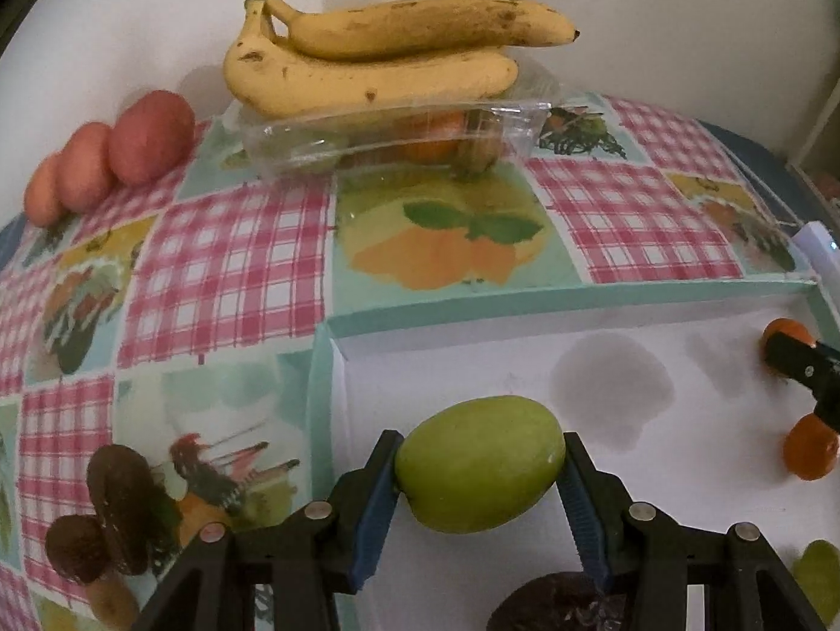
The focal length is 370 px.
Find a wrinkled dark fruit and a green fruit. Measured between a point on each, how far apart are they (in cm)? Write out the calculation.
Wrinkled dark fruit: pixel (554, 624), depth ≈ 7.9 cm
Green fruit: pixel (477, 463), depth ≈ 8.9 cm
Difference across the image ≈ 5.2 cm
Depth difference = 8.9 − 7.9 = 1.0 cm
Total distance = √(difference across the image² + depth difference²) = √(5.2² + 1.0²) = 5.3 cm
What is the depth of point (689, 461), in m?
0.14
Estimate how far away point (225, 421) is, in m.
0.12
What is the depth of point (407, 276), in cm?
15.8
